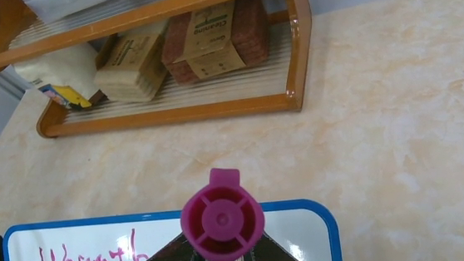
At what distance from the camera does the whiteboard appear, in centimeters? Leave out the unit.
25.6
Give your best guess for how wide the magenta marker is. Answer in centimeters. Leave out the unit.
1.7
